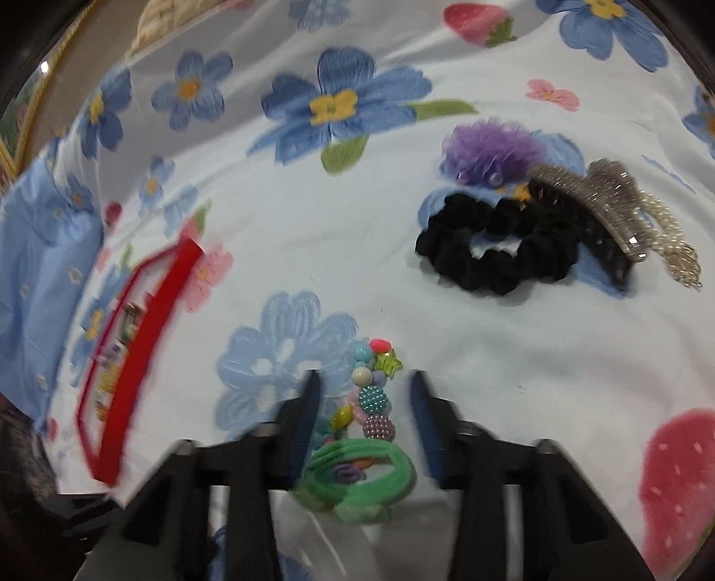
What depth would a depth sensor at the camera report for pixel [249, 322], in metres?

Estimated at 0.182 metres.

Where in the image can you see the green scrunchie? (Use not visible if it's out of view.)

[358, 474]

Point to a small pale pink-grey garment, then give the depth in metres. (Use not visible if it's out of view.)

not visible

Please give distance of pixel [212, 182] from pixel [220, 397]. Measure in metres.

That's roughly 0.357 metres.

